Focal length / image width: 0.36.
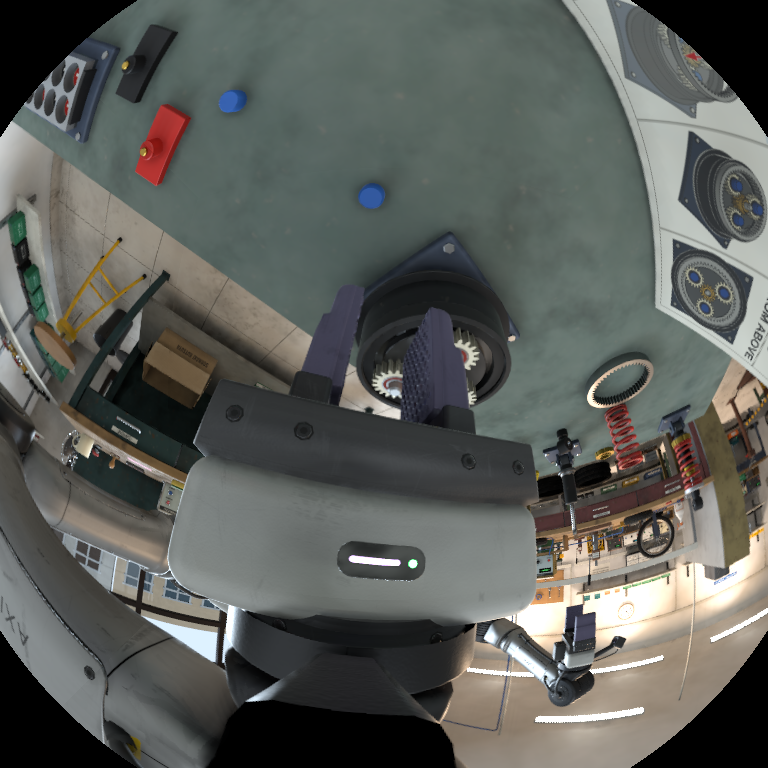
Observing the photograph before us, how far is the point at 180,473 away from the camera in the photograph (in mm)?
881

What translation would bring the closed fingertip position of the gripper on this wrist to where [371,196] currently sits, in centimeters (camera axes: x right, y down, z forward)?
(-1.0, -10.8, 3.7)

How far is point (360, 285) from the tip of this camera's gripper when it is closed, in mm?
135

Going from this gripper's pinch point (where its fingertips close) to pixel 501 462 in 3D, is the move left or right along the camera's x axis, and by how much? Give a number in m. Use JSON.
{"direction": "right", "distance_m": 0.032}

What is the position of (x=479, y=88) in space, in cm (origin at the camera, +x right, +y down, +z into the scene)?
(6.2, -19.2, 9.5)

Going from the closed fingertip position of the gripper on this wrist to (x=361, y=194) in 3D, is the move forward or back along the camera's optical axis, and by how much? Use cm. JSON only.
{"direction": "forward", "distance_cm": 3.6}

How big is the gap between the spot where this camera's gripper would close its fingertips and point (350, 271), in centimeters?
13.2

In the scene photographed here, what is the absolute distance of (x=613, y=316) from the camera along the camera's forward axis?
0.23 m

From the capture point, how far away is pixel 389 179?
0.533ft

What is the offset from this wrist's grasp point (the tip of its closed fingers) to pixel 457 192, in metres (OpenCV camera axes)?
(0.053, -0.115, 0.036)

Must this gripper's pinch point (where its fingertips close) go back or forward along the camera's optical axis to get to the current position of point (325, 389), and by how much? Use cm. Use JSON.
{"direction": "back", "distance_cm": 5.2}

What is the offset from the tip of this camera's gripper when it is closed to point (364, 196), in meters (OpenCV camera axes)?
(-0.015, -0.108, 0.038)

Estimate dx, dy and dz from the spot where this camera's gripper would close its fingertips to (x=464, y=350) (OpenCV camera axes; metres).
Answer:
(0.056, 0.003, 0.062)

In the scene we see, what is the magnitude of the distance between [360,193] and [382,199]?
0.02 metres

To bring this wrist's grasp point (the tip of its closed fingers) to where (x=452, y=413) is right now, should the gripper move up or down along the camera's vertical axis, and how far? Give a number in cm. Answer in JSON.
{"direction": "down", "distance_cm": 3.6}

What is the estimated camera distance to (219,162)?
14.2 cm

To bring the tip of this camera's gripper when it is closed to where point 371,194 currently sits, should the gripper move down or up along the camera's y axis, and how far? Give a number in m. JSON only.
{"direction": "up", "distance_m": 0.108}

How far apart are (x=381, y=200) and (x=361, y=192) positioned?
1.6 cm

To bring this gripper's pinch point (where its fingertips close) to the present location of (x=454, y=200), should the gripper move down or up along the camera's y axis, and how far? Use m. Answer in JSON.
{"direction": "up", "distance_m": 0.111}

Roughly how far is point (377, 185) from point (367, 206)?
1.8 centimetres
